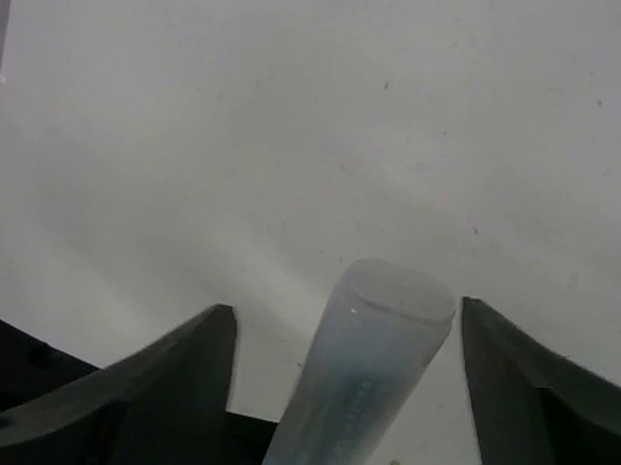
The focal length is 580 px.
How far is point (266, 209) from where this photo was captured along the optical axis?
31.7 cm

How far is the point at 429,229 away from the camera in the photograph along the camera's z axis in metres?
0.24

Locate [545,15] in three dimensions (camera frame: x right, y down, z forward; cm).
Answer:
(8.8, -8.1, 20.7)

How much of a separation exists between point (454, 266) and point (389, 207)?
0.04m

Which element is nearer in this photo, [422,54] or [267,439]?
[267,439]

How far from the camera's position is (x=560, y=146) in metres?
0.20

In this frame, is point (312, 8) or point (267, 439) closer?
point (267, 439)

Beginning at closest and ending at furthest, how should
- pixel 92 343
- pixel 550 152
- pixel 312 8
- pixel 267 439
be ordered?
pixel 267 439 < pixel 550 152 < pixel 312 8 < pixel 92 343

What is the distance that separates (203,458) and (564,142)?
16.2 centimetres

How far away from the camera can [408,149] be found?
0.25 metres

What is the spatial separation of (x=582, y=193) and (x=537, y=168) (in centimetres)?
2.0

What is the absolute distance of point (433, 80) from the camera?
242 mm

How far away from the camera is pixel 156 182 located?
39.1 cm

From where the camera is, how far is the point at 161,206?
0.39m

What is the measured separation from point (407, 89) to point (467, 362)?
5.79 inches

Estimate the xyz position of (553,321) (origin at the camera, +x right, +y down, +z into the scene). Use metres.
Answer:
(0.091, 0.033, 0.207)

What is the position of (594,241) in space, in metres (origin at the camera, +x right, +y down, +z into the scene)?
(0.101, 0.003, 0.196)

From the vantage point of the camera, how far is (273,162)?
1.026 ft

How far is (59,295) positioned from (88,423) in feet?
1.50

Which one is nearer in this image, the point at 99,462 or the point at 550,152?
the point at 99,462

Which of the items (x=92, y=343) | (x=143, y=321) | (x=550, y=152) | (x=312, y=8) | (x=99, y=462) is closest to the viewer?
(x=99, y=462)

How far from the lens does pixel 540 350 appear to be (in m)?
0.10
